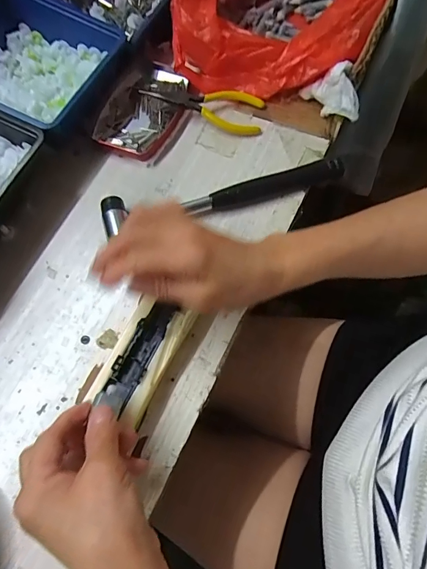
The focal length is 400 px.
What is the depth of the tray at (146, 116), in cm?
43.4
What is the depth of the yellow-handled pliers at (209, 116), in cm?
42.5
